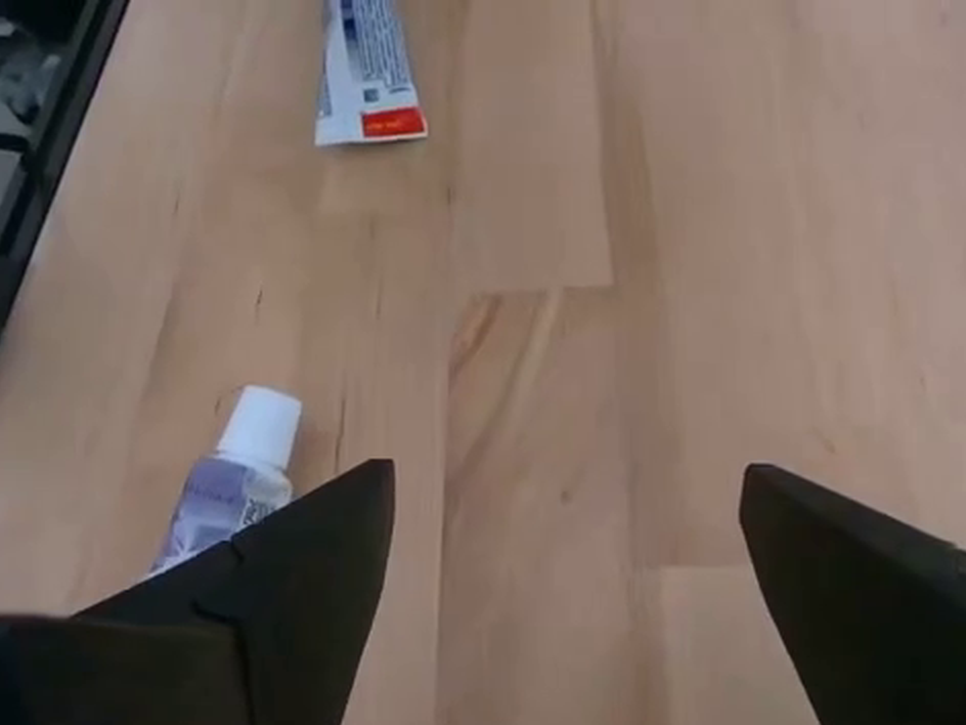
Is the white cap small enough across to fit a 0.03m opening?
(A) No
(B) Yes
(B)

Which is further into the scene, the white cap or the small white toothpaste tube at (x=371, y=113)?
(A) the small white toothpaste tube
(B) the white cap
(A)

